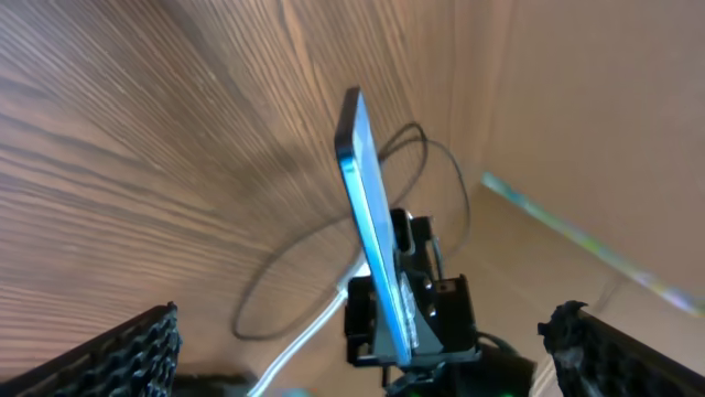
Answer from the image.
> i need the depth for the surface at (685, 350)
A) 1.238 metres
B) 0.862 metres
B
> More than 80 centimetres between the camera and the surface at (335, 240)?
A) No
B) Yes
A
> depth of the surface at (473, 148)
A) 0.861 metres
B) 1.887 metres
A
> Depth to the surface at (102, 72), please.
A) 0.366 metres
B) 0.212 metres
B
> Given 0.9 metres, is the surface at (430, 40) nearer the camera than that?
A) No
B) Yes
B
